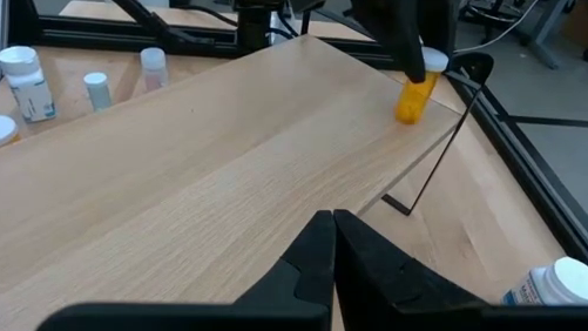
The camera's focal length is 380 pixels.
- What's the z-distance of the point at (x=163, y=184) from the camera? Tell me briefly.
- Close to 246 millimetres.
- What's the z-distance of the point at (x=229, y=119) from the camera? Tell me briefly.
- Close to 302 millimetres.
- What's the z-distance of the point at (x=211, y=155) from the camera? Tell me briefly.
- Close to 270 millimetres.
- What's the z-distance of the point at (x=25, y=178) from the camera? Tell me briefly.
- Close to 234 millimetres.
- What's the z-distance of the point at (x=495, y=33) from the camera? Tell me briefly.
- Close to 2986 millimetres.
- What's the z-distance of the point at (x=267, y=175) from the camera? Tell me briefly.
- Close to 264 millimetres.
